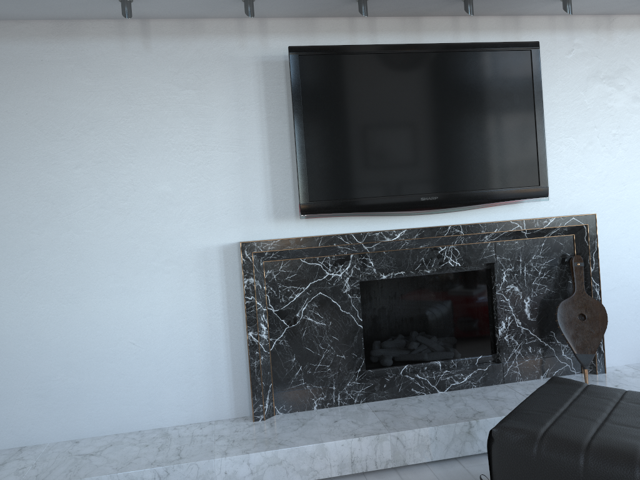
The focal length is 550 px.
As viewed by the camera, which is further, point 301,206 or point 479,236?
point 479,236

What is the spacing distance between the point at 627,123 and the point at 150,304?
2.43 metres

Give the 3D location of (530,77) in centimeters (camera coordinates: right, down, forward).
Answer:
(96, -64, 253)

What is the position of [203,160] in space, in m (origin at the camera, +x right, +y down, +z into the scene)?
(-0.50, -0.25, 2.39)

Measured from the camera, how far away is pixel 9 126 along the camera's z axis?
7.37ft

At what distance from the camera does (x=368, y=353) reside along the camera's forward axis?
2.53 metres

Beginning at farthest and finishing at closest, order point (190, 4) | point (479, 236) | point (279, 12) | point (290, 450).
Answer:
point (479, 236)
point (279, 12)
point (190, 4)
point (290, 450)

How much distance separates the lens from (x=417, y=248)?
8.26ft

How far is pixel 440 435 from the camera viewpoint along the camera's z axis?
218 cm

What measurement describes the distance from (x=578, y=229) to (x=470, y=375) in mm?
865

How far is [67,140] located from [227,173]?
661 millimetres

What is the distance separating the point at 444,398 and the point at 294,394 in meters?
0.67

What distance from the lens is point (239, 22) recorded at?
241 cm

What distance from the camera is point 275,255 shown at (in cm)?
239

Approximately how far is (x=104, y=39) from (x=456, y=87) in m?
1.52

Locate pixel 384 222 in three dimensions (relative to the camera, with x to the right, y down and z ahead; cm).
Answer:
(30, 2, 253)

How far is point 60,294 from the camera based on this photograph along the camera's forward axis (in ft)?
7.50

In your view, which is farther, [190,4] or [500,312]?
[500,312]

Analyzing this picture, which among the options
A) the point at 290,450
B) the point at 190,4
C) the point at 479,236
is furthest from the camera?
the point at 479,236

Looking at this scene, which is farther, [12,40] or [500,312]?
[500,312]

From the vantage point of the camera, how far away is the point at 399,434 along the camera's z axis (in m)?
2.15

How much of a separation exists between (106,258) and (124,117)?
1.96 feet

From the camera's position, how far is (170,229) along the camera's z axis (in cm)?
236
